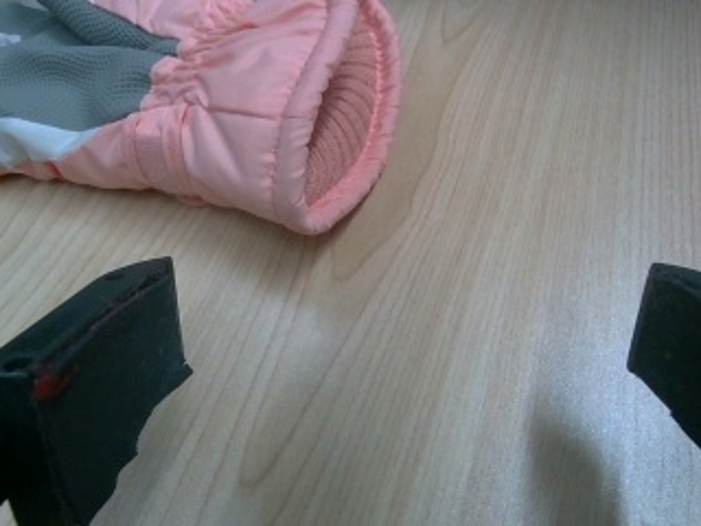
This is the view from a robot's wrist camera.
Depth estimate for the point at 334,424, please. [centimeters] Leave out the unit. Answer: 12
Work out how far the point at 340,421 is from the point at 215,485. [centimeters] Leave out the unit. Answer: 3
The point at 340,421 is it farther from camera than the point at 44,264? Answer: No
distance the point at 44,264 and the point at 334,424
[centimeters] Leave out the unit. Answer: 11
